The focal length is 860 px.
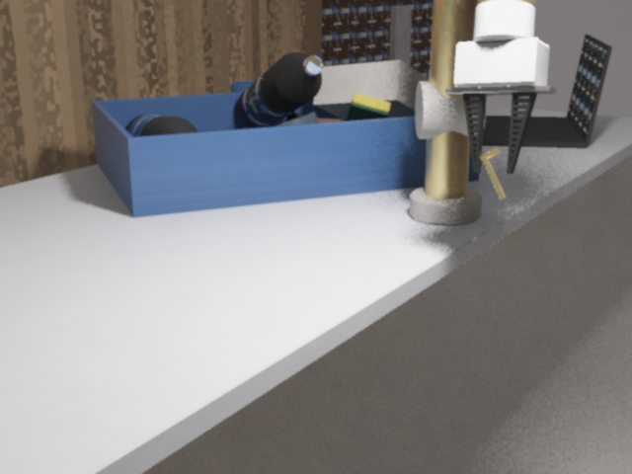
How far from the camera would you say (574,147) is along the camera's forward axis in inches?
69.34

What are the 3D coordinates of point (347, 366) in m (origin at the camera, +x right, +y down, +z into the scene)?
(0.083, 0.346, 2.283)

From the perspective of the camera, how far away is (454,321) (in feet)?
8.43

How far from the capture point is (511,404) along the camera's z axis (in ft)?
6.83

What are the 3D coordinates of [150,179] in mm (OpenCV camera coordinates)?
(-247, -86, 1282)

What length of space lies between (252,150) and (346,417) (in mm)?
913

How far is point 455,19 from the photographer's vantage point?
1157 mm

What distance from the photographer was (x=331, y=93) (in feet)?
5.18

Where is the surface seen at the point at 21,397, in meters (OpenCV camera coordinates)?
(-0.259, 0.141, 0.754)

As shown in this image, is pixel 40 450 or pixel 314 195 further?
pixel 314 195

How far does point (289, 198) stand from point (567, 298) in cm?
162.7

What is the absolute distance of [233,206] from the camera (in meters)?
1.34

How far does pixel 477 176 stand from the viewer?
149.3cm

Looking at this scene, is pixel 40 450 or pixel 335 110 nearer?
pixel 40 450

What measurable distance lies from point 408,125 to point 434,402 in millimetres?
909

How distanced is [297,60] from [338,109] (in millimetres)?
201

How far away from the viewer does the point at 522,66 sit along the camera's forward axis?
0.94 meters

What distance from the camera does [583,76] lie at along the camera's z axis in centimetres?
191.9

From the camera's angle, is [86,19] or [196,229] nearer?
[196,229]

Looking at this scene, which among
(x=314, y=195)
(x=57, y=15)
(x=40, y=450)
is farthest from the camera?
(x=57, y=15)

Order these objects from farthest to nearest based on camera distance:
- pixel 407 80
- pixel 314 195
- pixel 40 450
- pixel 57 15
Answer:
pixel 57 15 → pixel 407 80 → pixel 314 195 → pixel 40 450

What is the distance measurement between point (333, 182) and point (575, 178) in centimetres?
45.3

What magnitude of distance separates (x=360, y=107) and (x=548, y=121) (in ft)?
2.22
